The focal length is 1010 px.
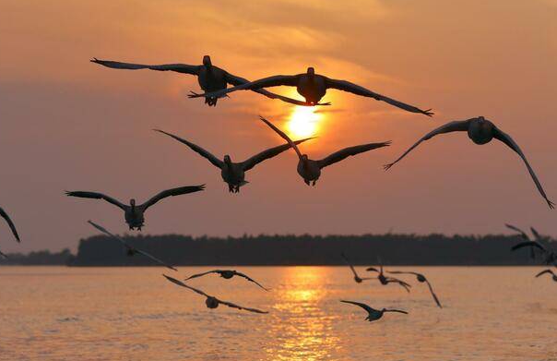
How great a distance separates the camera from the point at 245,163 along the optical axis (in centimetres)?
2789

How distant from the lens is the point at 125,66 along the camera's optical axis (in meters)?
21.7

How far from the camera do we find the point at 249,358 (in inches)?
3118

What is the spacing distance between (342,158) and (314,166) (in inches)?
31.9

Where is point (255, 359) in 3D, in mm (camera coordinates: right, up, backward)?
(-1752, -13856, -78588)

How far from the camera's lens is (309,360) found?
79485mm

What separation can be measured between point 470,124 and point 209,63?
6.63 m

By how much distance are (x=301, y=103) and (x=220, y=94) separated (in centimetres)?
165

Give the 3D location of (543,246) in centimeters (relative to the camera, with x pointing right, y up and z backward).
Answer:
(1305, -327, -5022)

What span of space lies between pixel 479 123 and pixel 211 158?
24.6 ft

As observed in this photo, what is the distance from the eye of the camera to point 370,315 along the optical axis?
49.7m

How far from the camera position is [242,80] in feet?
76.8

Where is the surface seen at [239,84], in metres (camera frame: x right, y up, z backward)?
(-0.92, 2.26, -23.89)

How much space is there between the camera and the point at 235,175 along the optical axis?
27.7 m

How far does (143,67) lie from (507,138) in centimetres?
877

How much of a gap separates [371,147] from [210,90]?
4.19 m

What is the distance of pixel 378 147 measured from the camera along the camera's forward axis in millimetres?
24457

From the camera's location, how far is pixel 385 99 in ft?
64.9
